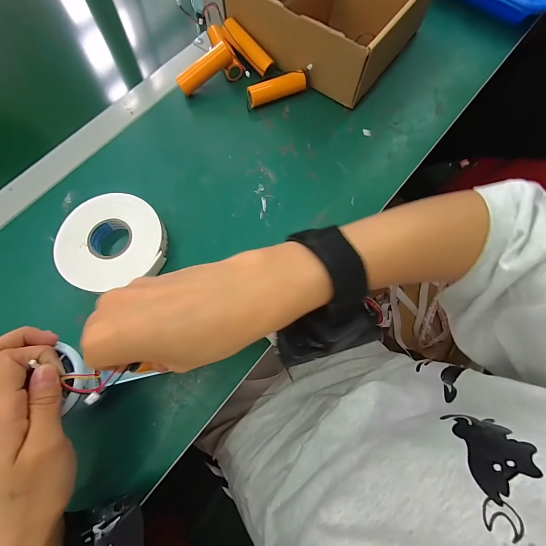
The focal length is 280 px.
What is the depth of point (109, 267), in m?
0.27
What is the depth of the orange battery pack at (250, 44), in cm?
35.1
